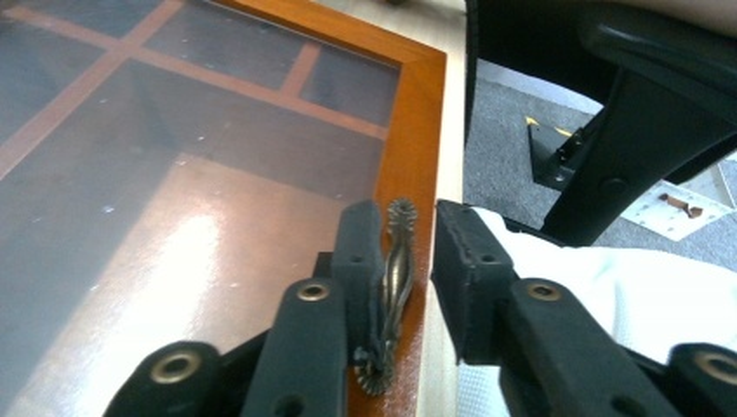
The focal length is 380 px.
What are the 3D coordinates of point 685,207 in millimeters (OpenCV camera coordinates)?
(1026, -4, 1211)

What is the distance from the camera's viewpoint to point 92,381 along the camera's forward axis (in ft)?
0.388

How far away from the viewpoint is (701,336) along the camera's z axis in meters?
0.230

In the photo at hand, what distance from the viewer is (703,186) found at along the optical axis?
48.54 inches

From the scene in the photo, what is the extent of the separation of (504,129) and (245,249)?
142.3 cm

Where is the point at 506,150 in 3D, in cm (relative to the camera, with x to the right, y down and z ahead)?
(49.9, -21.2, 136.4)

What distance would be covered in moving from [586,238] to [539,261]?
204mm

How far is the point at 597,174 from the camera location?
0.384 meters

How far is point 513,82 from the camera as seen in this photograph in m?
1.596

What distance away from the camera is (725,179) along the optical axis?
1.256 m

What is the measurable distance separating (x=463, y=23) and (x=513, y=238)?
209mm

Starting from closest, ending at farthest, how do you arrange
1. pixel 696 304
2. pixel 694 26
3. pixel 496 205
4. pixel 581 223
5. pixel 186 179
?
pixel 186 179 → pixel 696 304 → pixel 694 26 → pixel 581 223 → pixel 496 205

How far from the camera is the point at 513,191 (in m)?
1.251

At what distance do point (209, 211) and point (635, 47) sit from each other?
1.008 ft

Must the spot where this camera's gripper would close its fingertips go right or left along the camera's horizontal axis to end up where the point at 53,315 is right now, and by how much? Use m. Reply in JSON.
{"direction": "left", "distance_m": 0.119}

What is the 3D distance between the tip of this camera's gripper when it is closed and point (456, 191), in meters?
0.120

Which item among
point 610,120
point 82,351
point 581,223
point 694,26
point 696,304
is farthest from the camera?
point 581,223

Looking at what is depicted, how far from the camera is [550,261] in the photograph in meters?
0.280

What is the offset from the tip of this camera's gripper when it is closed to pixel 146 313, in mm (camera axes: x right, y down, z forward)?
(-93, 32, 28)

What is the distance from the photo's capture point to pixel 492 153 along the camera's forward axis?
1.329m

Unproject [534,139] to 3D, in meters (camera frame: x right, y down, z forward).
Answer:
(0.621, -0.259, 1.409)

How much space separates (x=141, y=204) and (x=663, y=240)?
1608 millimetres

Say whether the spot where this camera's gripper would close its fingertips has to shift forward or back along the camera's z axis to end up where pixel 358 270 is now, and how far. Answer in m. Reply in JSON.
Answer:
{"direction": "back", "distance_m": 0.035}

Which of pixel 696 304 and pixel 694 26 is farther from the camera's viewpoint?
pixel 694 26

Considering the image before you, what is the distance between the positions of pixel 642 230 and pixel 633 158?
3.901 ft

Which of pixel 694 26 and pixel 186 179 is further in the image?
pixel 694 26
